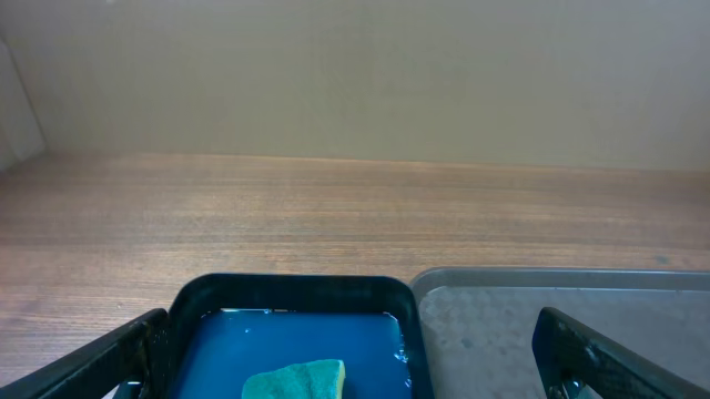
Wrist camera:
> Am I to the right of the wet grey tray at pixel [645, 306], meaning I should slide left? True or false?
False.
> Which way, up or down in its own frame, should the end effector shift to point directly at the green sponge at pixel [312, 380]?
Down.
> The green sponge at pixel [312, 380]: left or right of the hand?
Left.
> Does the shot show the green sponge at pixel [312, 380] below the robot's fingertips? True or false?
True.
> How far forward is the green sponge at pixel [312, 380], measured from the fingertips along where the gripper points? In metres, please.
~0.085 m.
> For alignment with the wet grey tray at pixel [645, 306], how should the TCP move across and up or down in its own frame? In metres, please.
Right 0.274 m and down 0.166 m.
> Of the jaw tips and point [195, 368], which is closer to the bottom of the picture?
Point [195, 368].
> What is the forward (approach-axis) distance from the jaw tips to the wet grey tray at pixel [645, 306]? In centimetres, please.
~18.8 cm.
